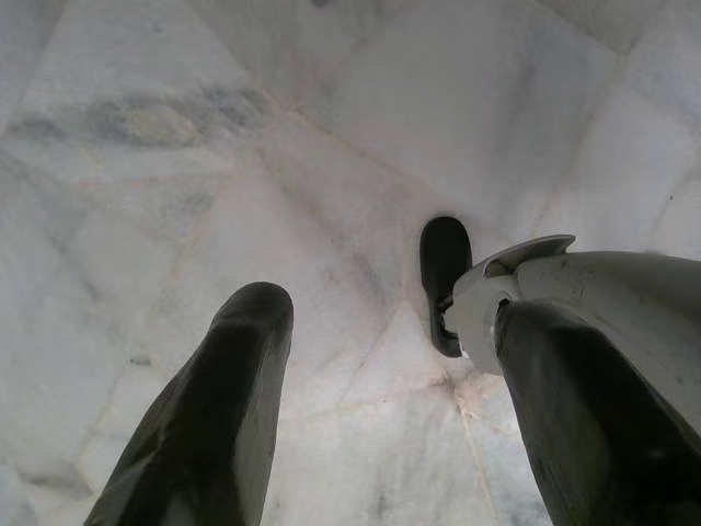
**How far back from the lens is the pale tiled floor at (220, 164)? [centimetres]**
64.0 cm

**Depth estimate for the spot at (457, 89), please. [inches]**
24.1 in

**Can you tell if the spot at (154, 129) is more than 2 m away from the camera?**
nope

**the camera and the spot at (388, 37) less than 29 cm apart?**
nope

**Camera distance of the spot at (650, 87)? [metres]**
0.605 m

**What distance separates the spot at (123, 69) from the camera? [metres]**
0.635 m

